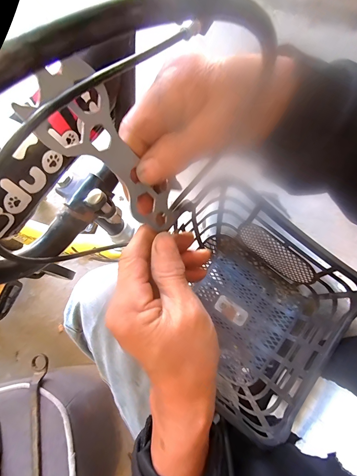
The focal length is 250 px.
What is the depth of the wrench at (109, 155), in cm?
15.3
